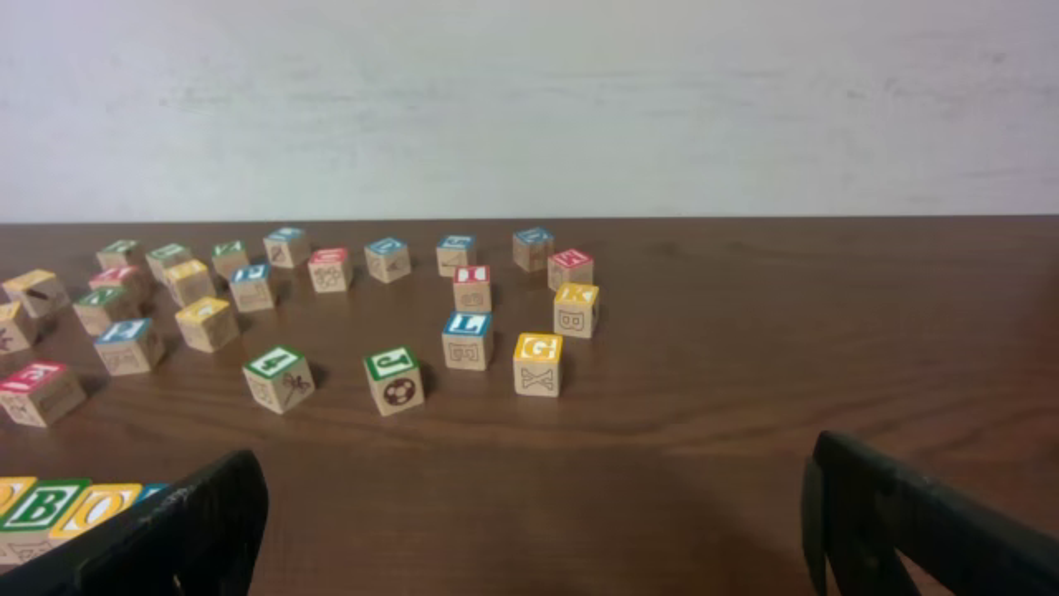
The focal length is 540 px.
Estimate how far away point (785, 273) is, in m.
0.49
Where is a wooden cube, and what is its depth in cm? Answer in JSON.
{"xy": [277, 373], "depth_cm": 34.5}
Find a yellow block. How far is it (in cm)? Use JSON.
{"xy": [538, 348], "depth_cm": 35.6}
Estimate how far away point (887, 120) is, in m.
0.54
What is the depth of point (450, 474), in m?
0.31
